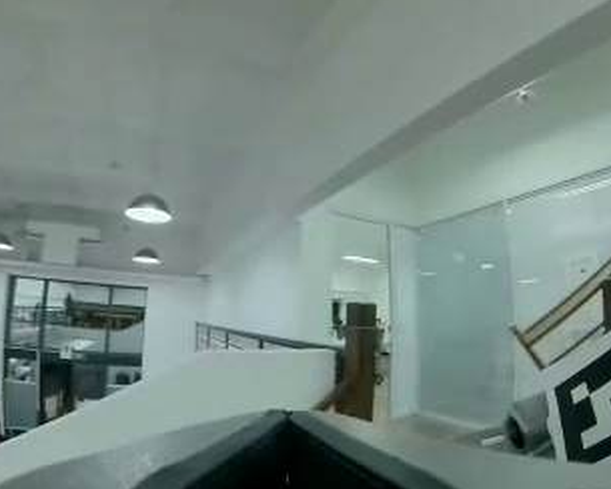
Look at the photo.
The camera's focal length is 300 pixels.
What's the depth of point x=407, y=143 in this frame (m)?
1.68

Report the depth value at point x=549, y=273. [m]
2.40

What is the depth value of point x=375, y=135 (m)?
1.72

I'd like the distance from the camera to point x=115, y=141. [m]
3.68

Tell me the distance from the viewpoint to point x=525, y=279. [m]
2.60

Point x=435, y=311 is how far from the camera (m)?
3.46

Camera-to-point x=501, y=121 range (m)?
2.92

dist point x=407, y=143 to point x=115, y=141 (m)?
3.89

